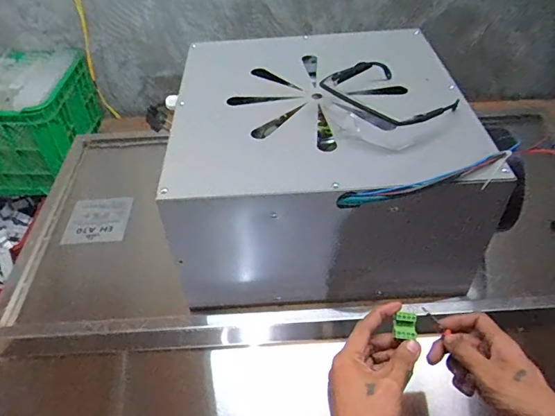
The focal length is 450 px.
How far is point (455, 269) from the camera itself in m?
0.646

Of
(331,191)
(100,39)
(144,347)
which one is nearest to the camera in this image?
(331,191)

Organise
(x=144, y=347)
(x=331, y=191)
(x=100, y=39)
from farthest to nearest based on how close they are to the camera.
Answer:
(x=100, y=39) → (x=144, y=347) → (x=331, y=191)

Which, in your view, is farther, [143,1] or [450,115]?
[143,1]

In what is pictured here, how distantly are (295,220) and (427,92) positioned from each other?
0.280m

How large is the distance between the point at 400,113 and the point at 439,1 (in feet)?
3.528

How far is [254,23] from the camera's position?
1341 millimetres

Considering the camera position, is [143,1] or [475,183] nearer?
[475,183]

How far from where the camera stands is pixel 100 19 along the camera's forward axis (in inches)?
51.76

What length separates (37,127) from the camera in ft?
3.888

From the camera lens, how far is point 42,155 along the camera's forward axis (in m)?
1.249

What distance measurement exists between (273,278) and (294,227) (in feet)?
0.335

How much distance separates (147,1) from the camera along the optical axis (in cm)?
128.4

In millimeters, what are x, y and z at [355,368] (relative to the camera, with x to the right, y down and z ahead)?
(77, 159, 443)

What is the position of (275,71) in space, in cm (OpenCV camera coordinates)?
(-0.3, -21.3, 69.6)

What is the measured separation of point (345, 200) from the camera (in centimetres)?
50.9

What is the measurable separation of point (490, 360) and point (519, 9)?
58.06 inches

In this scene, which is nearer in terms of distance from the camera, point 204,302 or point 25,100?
point 204,302

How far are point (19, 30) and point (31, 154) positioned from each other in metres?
0.391

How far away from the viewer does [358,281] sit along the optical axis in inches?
25.16

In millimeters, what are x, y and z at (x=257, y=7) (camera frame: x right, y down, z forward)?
(-58, -588, 1311)

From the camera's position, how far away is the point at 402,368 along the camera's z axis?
45.1 centimetres

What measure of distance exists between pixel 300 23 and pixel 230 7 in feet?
0.714
